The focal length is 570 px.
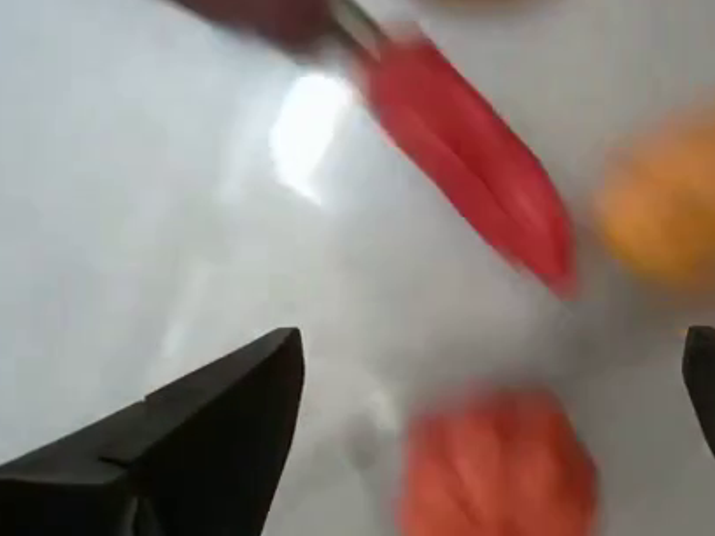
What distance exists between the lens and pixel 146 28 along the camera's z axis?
10.60 inches

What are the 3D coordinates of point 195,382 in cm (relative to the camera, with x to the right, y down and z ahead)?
(-2.3, 1.6, 8.5)

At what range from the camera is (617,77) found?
0.24m

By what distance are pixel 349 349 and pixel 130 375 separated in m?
0.11

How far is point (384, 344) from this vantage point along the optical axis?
0.899 ft

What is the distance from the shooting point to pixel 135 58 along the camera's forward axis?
272 mm

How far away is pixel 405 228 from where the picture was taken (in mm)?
265

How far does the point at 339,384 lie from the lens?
0.917 feet

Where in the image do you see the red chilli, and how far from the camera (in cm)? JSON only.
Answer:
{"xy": [463, 158], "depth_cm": 22.9}

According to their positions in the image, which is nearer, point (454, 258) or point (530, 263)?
point (530, 263)

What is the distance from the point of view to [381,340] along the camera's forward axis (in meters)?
0.27

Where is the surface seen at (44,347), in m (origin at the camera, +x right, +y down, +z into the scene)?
(-0.148, 0.038, 0.296)

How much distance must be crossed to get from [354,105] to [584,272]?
13.2 cm

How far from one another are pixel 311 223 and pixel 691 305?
0.18 m

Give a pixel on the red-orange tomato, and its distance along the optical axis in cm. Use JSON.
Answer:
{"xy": [500, 480], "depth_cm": 21.5}

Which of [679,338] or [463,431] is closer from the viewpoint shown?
[463,431]

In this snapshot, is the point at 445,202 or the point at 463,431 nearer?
the point at 463,431

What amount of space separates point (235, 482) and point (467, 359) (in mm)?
199

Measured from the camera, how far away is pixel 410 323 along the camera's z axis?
271mm
